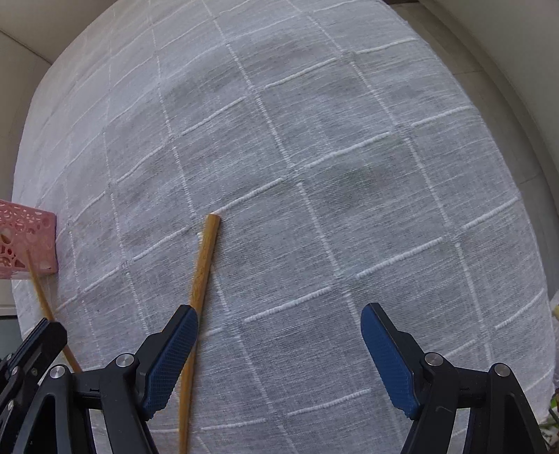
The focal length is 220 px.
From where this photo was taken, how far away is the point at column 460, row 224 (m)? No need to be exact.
It's about 0.12 m away.
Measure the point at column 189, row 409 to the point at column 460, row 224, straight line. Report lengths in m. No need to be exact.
That's roughly 0.23 m.
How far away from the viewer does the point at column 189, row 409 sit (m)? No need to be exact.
The point at column 189, row 409 sits about 0.14 m away.
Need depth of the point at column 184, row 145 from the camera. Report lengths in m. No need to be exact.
About 0.17 m from the camera.
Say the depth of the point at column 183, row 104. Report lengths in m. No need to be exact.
Roughly 0.17 m.
